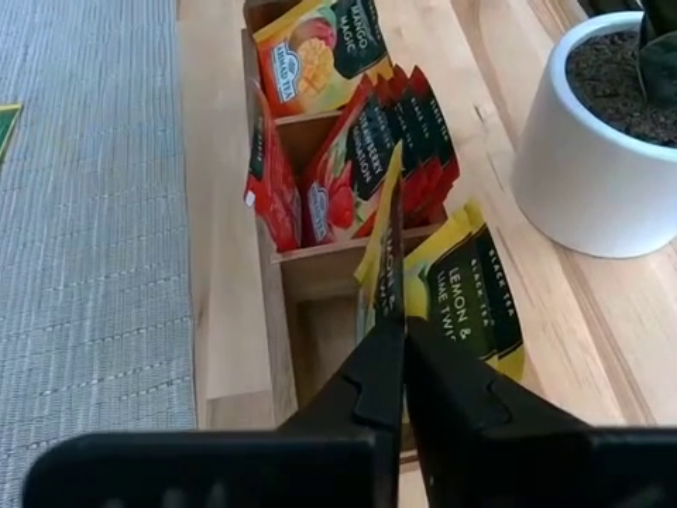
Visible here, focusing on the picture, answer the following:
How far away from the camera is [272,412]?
0.639ft

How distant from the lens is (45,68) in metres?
0.34

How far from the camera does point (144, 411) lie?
0.658 ft

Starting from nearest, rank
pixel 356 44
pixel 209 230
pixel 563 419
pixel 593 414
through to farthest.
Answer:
pixel 563 419, pixel 593 414, pixel 356 44, pixel 209 230

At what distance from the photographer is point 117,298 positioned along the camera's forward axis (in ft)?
0.76

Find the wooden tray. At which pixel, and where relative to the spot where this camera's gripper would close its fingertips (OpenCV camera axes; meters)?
[322, 332], offset (-0.024, 0.017, 0.100)

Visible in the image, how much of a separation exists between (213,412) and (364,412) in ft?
0.51

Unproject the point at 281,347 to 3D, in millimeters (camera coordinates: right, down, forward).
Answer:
(-20, 33, 162)

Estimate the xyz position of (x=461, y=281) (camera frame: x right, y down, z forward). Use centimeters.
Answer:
(4.0, 0.9, 14.6)

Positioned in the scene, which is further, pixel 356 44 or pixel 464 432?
pixel 356 44

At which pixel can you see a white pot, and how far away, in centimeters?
(639,155), 16.8 centimeters

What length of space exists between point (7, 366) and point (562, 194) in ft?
0.88

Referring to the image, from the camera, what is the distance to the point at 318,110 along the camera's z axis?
0.737ft

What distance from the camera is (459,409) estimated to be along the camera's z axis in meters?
0.06

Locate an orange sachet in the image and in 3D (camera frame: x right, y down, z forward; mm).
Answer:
(323, 52), at (-7, -99, 224)

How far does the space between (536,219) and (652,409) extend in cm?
10.1

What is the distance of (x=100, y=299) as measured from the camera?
23.2 cm

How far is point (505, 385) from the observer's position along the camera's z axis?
6.8 cm

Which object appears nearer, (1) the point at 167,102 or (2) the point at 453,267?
(2) the point at 453,267

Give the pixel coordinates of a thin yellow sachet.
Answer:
[382,247]

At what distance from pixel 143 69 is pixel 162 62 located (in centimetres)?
1.4
